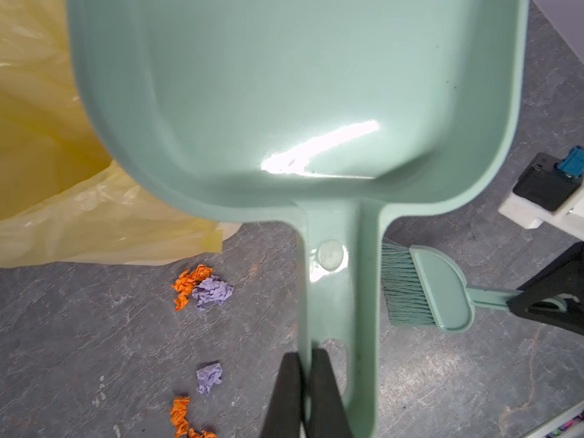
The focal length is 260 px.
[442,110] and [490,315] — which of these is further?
[490,315]

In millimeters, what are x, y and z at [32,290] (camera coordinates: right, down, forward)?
(-398, 103, 410)

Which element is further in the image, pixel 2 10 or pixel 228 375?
pixel 228 375

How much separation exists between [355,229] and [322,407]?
0.050m

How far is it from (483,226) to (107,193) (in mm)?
482

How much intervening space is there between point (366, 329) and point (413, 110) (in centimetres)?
8.5

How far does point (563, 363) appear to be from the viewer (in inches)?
14.11

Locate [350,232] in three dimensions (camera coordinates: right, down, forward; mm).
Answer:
(20, 4, 89)

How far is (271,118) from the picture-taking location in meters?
0.101

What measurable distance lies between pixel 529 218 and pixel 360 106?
0.194 meters

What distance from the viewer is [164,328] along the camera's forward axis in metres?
0.390

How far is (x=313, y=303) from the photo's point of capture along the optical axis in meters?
0.089

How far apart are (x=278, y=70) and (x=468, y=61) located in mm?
77

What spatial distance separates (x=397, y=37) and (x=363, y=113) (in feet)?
0.098

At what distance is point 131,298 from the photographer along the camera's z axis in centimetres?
40.2

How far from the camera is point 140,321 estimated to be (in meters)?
0.394

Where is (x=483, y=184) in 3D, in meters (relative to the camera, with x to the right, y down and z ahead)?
(0.067, -0.011, 0.089)

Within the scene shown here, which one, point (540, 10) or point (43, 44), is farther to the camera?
point (540, 10)

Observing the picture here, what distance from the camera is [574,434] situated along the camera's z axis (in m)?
0.342

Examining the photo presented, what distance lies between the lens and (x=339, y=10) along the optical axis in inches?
3.81

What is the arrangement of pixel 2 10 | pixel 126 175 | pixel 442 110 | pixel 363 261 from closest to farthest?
pixel 363 261 → pixel 442 110 → pixel 126 175 → pixel 2 10

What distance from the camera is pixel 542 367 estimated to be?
35.9 cm

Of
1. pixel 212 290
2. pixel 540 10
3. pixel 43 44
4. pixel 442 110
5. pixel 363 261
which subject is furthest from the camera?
pixel 540 10
